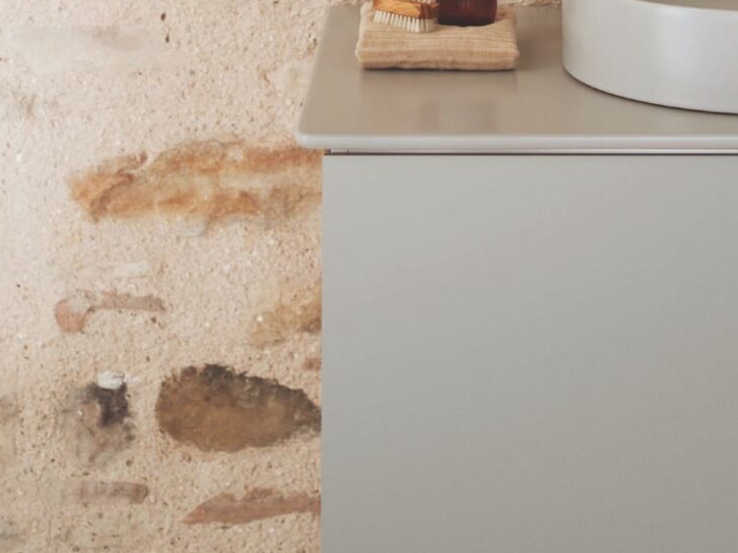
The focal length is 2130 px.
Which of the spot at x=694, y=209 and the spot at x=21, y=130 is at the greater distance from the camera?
The spot at x=21, y=130
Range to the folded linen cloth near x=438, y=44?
Approximately 2.07 m
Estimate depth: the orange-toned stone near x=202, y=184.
Approximately 2.36 m
